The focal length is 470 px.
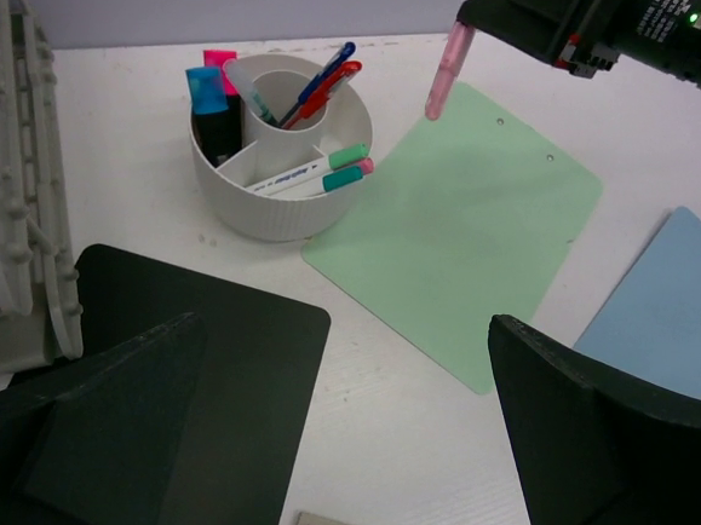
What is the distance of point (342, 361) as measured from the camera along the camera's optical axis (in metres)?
0.405

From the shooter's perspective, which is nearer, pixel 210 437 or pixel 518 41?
pixel 518 41

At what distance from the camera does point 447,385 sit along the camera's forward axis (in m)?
0.415

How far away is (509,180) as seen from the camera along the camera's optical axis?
528 mm

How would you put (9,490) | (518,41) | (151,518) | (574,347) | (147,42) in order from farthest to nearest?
1. (147,42)
2. (574,347)
3. (518,41)
4. (151,518)
5. (9,490)

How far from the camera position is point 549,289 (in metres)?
0.479

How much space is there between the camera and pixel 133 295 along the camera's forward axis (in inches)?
15.40

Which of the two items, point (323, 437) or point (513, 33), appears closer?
point (513, 33)

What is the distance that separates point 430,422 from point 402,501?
0.066 meters

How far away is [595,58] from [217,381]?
1.157 feet

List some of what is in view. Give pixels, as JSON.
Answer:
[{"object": "black sheet", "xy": [206, 375]}]

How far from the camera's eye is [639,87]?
0.655 m

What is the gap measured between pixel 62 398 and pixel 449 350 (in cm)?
37.9

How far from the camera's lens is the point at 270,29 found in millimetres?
532

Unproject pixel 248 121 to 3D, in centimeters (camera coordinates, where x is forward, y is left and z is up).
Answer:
(36.0, 7.6, 10.6)

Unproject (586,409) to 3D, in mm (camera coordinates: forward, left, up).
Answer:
(82, -42, -26)

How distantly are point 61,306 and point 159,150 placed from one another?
0.183m

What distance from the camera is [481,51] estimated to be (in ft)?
2.009
